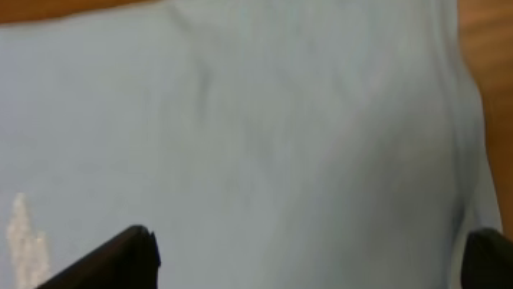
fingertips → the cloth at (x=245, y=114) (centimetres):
15.6
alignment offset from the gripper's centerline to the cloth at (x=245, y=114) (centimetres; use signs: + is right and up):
[-3.5, -4.7]
